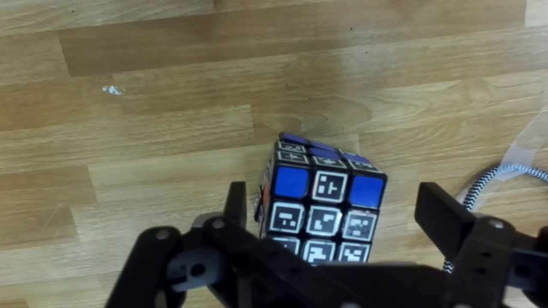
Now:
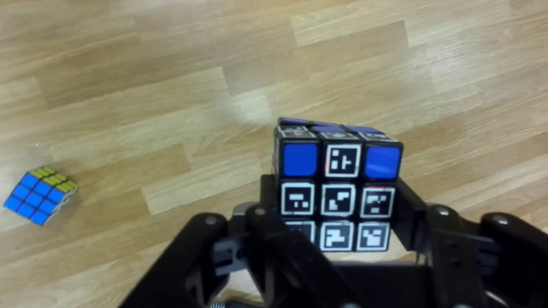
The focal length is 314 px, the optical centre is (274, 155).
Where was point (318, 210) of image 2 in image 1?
moved
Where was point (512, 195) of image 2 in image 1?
out of view
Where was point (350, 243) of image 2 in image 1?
moved
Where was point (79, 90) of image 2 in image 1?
out of view
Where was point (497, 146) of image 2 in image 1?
out of view
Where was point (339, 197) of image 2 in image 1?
moved
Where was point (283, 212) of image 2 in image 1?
moved
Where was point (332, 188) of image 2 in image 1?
moved
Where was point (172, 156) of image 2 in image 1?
out of view
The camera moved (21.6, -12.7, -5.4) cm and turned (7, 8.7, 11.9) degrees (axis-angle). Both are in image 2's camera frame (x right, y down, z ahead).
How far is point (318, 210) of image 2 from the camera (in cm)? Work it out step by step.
Match in image 1: it moved, so can't triangulate
Depth by eye ≈ 14.5 cm
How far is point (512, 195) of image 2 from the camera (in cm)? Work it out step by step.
Match in image 1: out of view, so can't triangulate
Depth by eye ≈ 36.3 cm
